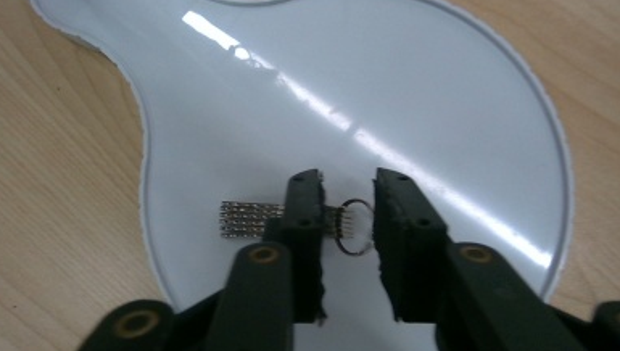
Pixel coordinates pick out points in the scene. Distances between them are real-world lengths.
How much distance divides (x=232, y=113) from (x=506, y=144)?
0.364ft

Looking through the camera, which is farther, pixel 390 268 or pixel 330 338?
pixel 330 338

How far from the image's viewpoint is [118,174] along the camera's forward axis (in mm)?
159

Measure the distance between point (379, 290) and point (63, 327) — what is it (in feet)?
0.467

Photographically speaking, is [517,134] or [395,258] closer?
[395,258]

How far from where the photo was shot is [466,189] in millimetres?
137

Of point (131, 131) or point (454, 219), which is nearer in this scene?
point (454, 219)

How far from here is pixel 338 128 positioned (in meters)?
0.143

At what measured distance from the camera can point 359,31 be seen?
144 mm

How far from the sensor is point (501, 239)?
13.3 cm

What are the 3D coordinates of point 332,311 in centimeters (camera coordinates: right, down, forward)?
(0.9, 5.4, 13.8)

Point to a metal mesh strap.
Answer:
(252,219)

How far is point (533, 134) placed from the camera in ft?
0.443

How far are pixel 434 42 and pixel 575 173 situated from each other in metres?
0.080

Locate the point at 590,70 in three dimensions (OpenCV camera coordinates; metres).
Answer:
(0.117, -0.044, 0.143)

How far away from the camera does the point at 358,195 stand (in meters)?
0.141

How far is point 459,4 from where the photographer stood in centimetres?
14.9
